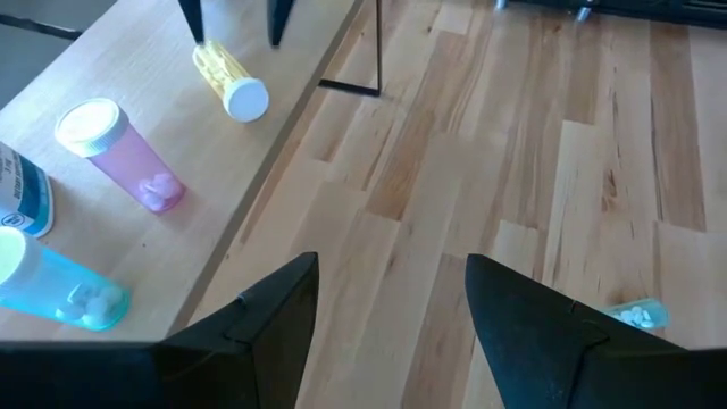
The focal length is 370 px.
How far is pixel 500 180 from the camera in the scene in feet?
1.21

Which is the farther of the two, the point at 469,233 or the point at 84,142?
the point at 469,233

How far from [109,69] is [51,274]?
7.39 inches

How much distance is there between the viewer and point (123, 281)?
18.3cm

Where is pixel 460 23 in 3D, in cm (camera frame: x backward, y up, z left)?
(-49.2, 24.8, -12.7)

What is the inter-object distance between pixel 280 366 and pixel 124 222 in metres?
0.17

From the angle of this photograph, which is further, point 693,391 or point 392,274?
point 392,274

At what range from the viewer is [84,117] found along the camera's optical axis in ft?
0.51

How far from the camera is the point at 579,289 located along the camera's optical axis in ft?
1.03

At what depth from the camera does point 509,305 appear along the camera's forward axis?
0.268ft

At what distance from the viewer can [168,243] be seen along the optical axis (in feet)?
0.63

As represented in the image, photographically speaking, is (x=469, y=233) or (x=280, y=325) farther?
(x=469, y=233)

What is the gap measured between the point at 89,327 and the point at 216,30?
0.22 meters

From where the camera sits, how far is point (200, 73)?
0.25 m

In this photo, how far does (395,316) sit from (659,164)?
12.13 inches

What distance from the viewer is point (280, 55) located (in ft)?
0.84

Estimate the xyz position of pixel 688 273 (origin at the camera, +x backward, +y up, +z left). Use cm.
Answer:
(-31.3, -5.6, -27.8)
